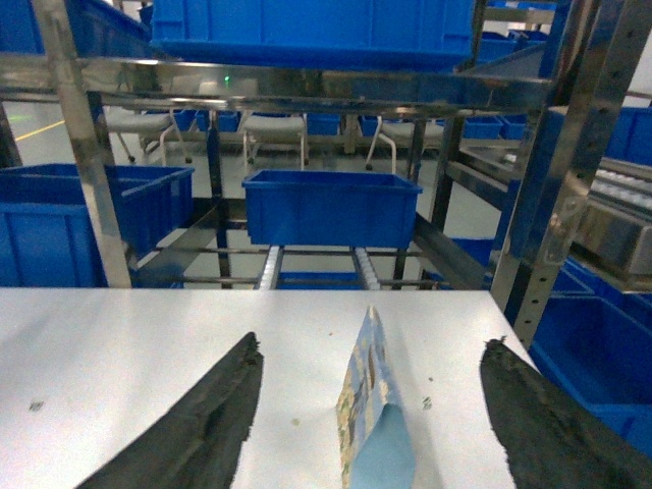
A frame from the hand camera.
Relative to where the jaws point in the wrist view, the bag at x=372, y=422 is 0.207 meters down.
With the gripper as reference, the bag at x=372, y=422 sits to the right.
Depth-wise, along the approach, the bag at x=372, y=422 lies in front of the fingers by 0.136 meters.
